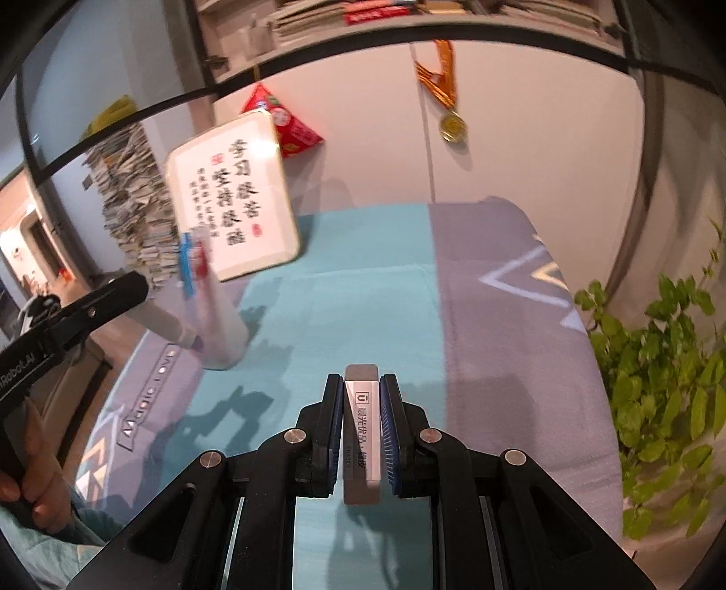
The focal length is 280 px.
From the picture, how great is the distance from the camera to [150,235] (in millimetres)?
1028

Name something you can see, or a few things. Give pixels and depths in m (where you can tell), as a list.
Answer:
- orange ribbon (448, 76)
- grey-sleeved eraser (362, 427): 0.106 m
- clear pen holder (213, 313)
- leafy green plant (663, 386)

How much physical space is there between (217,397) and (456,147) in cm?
60.8

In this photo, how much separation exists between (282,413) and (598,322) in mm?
583

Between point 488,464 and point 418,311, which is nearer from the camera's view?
point 488,464

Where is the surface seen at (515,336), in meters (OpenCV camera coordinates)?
(0.145, 0.025, 0.232)

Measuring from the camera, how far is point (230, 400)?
0.243 meters

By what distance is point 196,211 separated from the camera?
358mm

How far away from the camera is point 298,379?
9.78 inches

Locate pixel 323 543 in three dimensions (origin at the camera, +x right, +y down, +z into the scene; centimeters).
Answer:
(-2.6, 16.0, 14.1)

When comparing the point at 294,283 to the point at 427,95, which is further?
the point at 427,95

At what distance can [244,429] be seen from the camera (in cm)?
21.8

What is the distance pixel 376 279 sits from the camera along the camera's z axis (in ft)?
1.071

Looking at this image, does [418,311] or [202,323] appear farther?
[418,311]

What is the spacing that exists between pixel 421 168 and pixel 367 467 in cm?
60.6

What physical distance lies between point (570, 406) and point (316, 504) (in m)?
0.211

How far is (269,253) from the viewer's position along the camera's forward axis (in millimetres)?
384

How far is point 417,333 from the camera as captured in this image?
0.260 metres
